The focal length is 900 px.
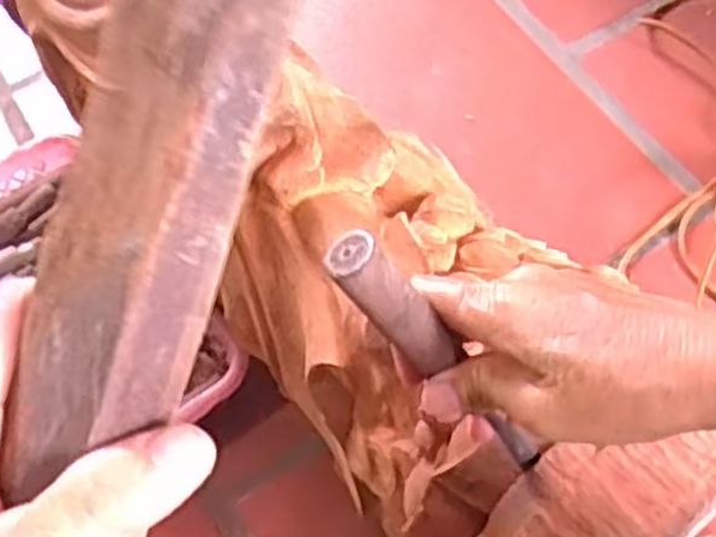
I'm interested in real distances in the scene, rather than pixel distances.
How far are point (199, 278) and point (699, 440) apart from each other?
28.4 centimetres

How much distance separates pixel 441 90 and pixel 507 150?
10.0 cm

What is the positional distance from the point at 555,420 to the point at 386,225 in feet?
0.816

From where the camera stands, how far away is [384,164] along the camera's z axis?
0.569 meters

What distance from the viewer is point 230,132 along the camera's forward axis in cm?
22.2

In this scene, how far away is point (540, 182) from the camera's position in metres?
0.853

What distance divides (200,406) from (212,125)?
0.488 m

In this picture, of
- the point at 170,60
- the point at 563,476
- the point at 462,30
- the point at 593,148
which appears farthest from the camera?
the point at 462,30

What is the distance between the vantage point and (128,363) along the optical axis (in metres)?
0.227

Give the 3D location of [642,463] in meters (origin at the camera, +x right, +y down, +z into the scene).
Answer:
(0.133, 0.091, 0.414)

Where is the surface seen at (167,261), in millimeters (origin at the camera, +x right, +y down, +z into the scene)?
(-47, -2, 224)

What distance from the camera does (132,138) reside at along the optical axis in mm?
223

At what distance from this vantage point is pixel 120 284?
22.4cm

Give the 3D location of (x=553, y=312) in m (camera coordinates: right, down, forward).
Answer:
(0.070, 0.016, 0.318)

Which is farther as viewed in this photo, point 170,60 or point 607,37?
point 607,37

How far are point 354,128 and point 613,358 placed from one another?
0.974 feet

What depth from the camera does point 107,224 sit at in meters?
0.227

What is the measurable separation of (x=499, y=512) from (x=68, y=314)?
26.8 cm

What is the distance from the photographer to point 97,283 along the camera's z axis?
0.227 metres

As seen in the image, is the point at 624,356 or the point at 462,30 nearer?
the point at 624,356

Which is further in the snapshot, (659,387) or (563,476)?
(563,476)

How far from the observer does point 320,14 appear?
0.964 meters

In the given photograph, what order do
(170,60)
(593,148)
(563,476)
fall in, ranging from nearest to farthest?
1. (170,60)
2. (563,476)
3. (593,148)
